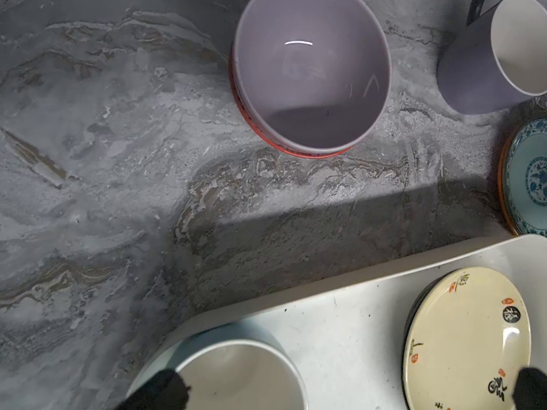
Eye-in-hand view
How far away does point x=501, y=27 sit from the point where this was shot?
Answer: 303 mm
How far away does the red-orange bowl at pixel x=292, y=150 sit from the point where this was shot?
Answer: 252 mm
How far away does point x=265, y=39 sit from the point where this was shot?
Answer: 267 mm
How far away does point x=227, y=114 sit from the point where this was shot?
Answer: 311 mm
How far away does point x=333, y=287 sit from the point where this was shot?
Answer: 253 mm
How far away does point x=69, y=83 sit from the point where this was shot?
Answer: 294 mm
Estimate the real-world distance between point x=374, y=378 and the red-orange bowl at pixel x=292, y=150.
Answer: 213 mm
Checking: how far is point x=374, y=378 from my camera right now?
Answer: 318 mm
